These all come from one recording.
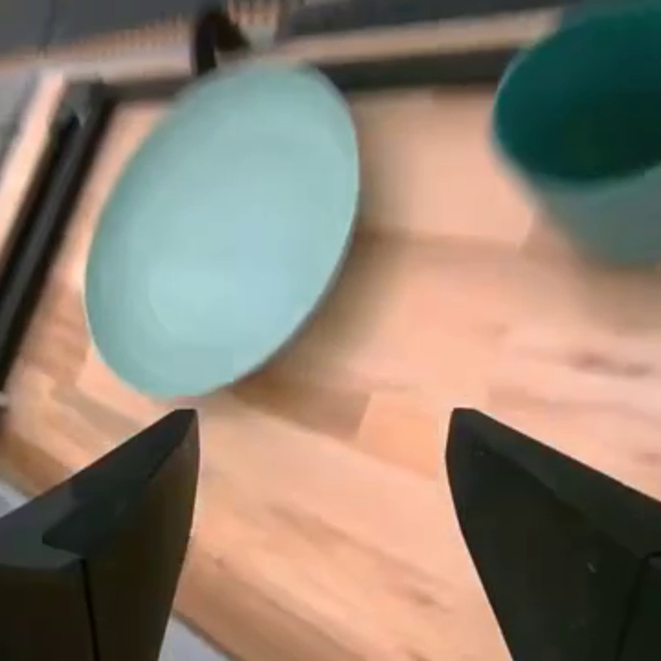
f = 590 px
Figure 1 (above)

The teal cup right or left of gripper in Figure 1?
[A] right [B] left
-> A
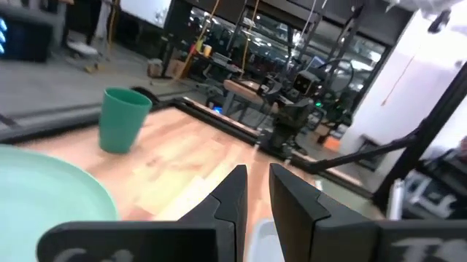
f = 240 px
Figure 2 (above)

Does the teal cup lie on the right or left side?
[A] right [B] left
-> B
